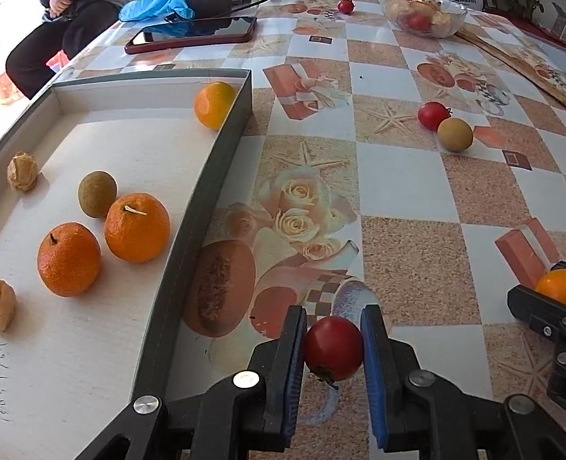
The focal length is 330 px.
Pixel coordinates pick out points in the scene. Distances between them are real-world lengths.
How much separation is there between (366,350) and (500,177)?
0.189 m

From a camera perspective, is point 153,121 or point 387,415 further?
point 153,121

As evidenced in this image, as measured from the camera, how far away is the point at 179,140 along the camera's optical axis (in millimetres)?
223

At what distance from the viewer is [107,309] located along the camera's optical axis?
0.490 ft

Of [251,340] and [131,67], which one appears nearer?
[251,340]

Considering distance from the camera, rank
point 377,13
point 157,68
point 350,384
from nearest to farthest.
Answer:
point 350,384, point 157,68, point 377,13

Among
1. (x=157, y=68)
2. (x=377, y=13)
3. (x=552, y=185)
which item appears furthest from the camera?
(x=377, y=13)

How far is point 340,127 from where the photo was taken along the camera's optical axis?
0.758 ft

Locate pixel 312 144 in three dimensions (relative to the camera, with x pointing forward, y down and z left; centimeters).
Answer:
(21.9, -5.8, -1.9)

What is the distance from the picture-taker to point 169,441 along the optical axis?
6.5cm

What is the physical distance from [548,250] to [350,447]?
0.574ft

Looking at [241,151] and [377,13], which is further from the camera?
[377,13]

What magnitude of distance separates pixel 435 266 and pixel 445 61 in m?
0.282

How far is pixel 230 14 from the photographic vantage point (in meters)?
0.385

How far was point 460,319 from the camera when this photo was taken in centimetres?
14.6

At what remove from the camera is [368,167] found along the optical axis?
208 millimetres

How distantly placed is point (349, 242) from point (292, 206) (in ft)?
0.127

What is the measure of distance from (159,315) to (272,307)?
5.4 centimetres

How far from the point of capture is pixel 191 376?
134 millimetres

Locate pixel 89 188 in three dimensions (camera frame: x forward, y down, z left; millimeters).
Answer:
(168, -23, 113)

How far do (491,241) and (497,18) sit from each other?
0.625 meters

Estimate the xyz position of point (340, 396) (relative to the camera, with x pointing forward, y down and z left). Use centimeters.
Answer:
(12.8, 7.1, -2.3)

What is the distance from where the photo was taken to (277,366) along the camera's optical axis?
0.273 feet
